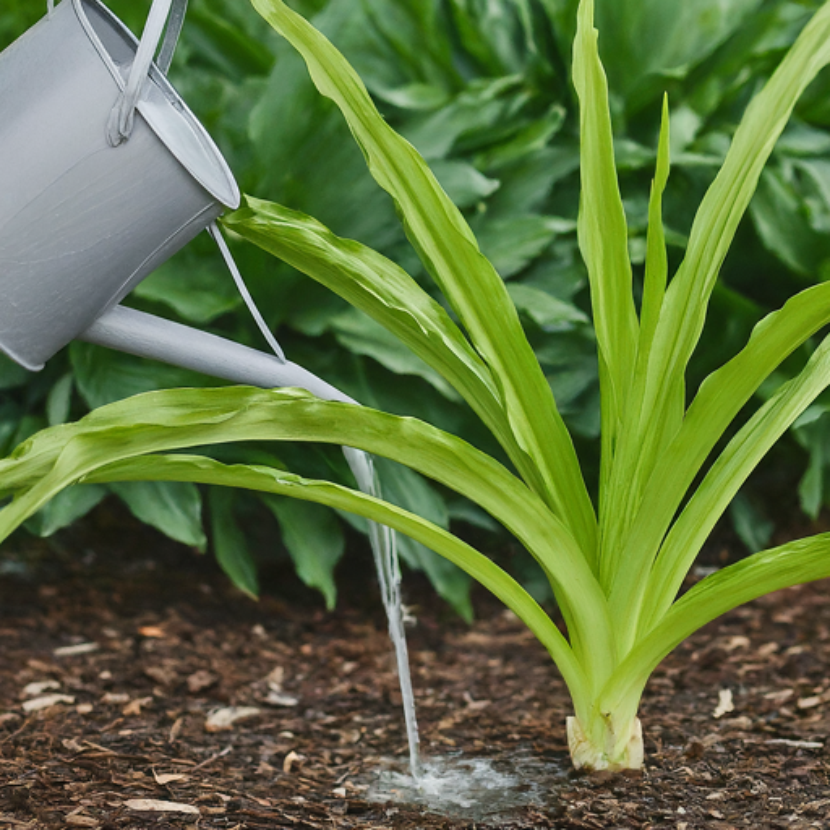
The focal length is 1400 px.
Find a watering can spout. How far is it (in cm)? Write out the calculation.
Pixel: (201, 350)
Opposite edges: (94, 321), (354, 402)
Apparent span = sqrt((354 - 94)**2 + (402 - 321)**2) = 272 px
Actual span ~ 15.5 cm
Depth = focal length * actual span / apparent span = 1400 * 15.5 / 272 = 79.8 cm
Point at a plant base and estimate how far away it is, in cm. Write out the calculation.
Pixel: (607, 748)
Opposite edges: (568, 744), (642, 749)
Apparent span = sqrt((642 - 568)**2 + (749 - 744)**2) = 74 px
Actual span ~ 4.5 cm
Depth = focal length * actual span / apparent span = 1400 * 4.5 / 74 = 85.1 cm
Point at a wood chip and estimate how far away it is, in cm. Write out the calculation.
Pixel: (159, 806)
Opposite edges: (124, 803), (198, 809)
Apparent span = sqrt((198 - 124)**2 + (809 - 803)**2) = 74 px
Actual span ~ 4.3 cm
Depth = focal length * actual span / apparent span = 1400 * 4.3 / 74 = 81.4 cm
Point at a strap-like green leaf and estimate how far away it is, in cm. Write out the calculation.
Pixel: (363, 509)
Opposite edges: (106, 466), (582, 675)
Apparent span = sqrt((582 - 106)**2 + (675 - 466)**2) = 520 px
Actual span ~ 29.5 cm
Depth = focal length * actual span / apparent span = 1400 * 29.5 / 520 = 79.4 cm
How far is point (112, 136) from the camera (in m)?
0.725
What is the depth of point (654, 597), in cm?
83.1
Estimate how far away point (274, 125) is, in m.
1.084
